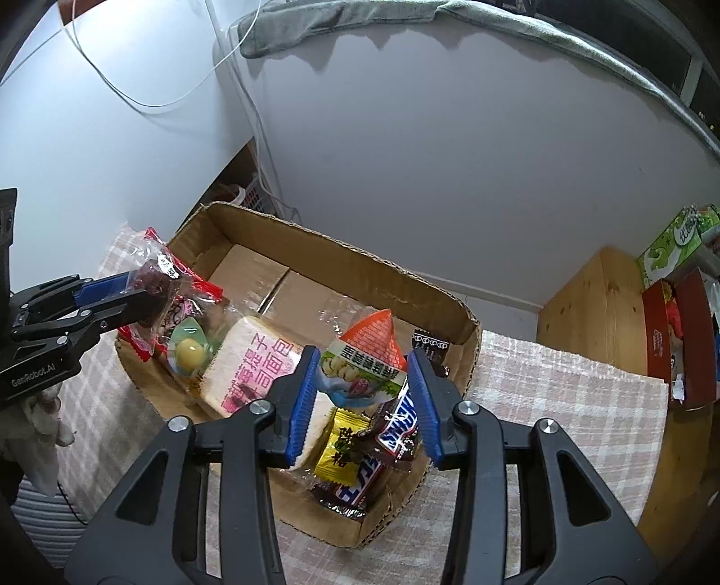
depth reading for the checked cloth located at (562, 396):
7.0 in
camera distance difference the wooden table located at (598, 301) vs the cardboard box located at (351, 261):
11.9 in
distance camera to the yellow candy located at (341, 445):
5.8 in
deeper object, the surface at (464, 206) vs the surface at (337, 455):
The surface at (464, 206)
the surface at (332, 229) depth value:
35.5 in
Distance (the wooden table located at (598, 301), the cardboard box located at (351, 261)):
26.2 in
depth of the surface at (548, 134):
14.7 in
